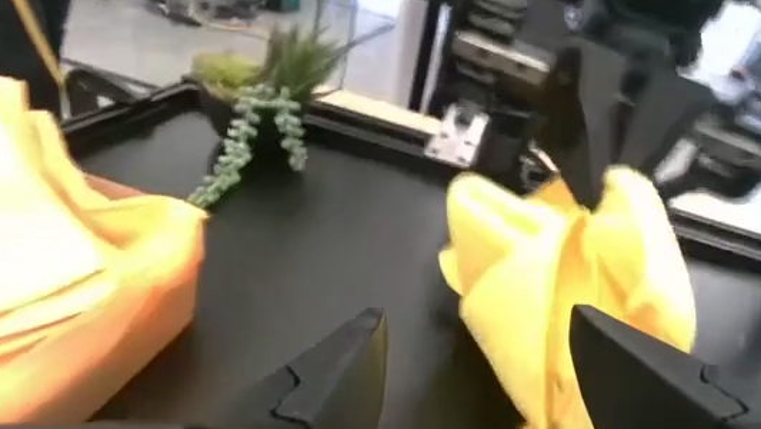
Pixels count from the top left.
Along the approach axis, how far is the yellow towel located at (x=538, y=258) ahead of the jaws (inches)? Something like 3.0 inches.
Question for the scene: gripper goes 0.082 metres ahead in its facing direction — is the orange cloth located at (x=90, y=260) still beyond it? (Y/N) Y
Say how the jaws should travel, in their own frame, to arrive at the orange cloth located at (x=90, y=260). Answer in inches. In the end effector's frame, the offset from the fingertips to the orange cloth located at (x=90, y=260) is 7.1 inches left, 1.0 inches down and 4.3 inches forward.
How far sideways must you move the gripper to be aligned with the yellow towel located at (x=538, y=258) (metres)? For the yellow towel located at (x=538, y=258): 0.030 metres right.
